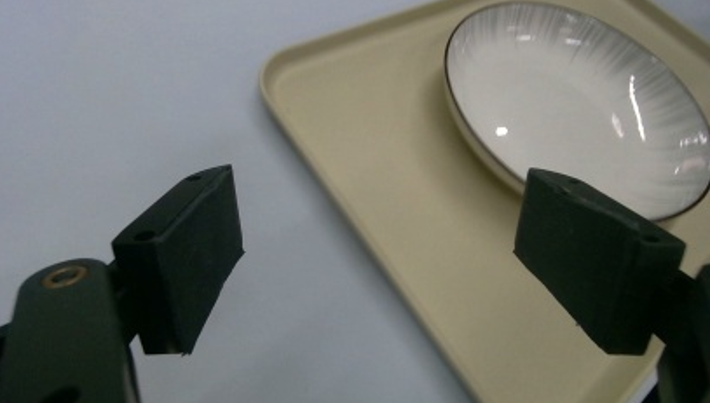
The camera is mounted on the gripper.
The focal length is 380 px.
Operator: Depth reading at the shared beige rectangular tray at (395, 225)?
Robot: Around 21cm
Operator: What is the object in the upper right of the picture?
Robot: It is a shallow, glossy white dish with a dark rim.
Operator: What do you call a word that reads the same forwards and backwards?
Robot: It is called a palindrome.
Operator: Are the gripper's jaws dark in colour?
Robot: Yes, they are dark.
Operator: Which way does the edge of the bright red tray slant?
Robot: The tray is beige, not bright red, and its long left edge slants down to the right.
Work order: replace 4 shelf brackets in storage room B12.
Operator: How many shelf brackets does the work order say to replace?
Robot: 4 shelf brackets
